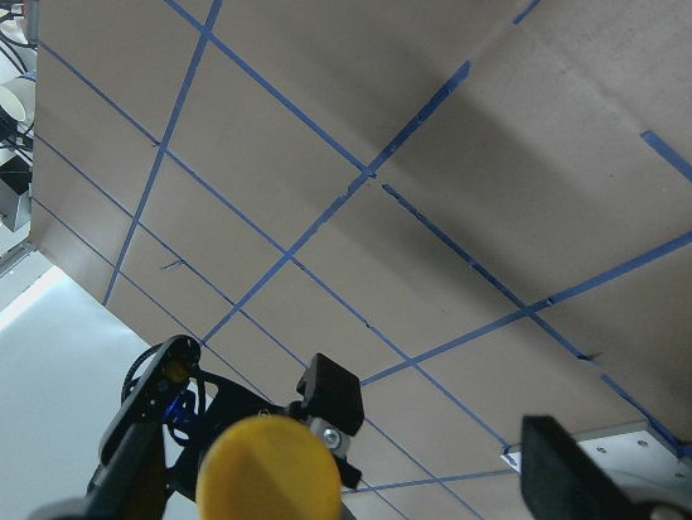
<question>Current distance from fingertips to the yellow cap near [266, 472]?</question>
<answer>Approximately 2.3 cm.</answer>
